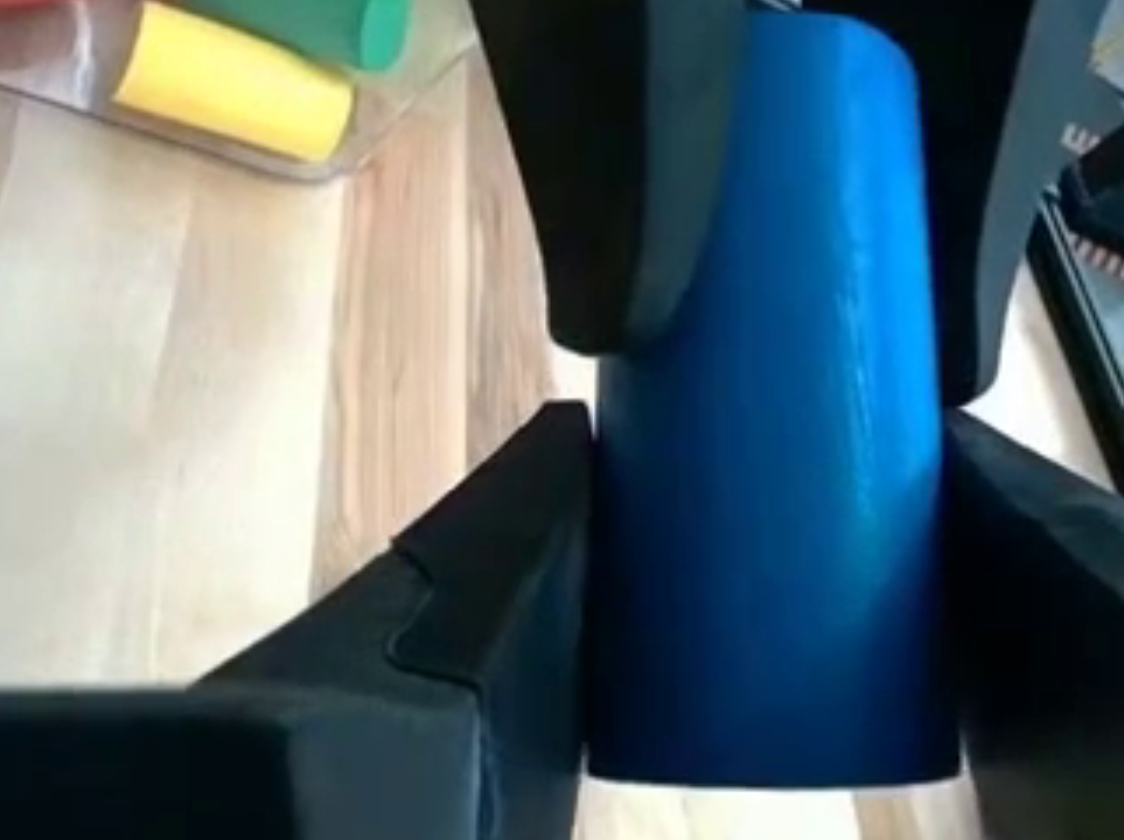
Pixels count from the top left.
### Of the cylinder at 768,421 or the yellow block at 218,78, which one would someone be wrong to call the one on the left in this photo?
the cylinder

### If the picture were reflected across its vertical centre line, is the cylinder at 768,421 then to the right or left of the yellow block at 218,78?
left

### In a y-up frame laid over the photo, is the y component of the offset vector from the yellow block at 218,78 toward the cylinder at 768,421 positive or negative?
negative

### If the rule is 'grab the cylinder at 768,421 unless it is closer to the camera than the yellow block at 218,78', should the cylinder at 768,421 be grabbed?
no

